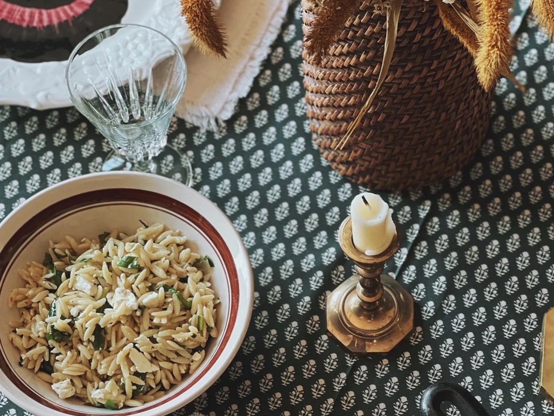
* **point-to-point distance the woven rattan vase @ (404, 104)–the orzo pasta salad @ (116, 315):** 242 millimeters
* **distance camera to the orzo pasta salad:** 1031 millimeters
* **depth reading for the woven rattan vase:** 1038 millimeters
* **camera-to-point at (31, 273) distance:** 1059 millimeters
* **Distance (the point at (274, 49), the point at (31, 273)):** 268 millimeters
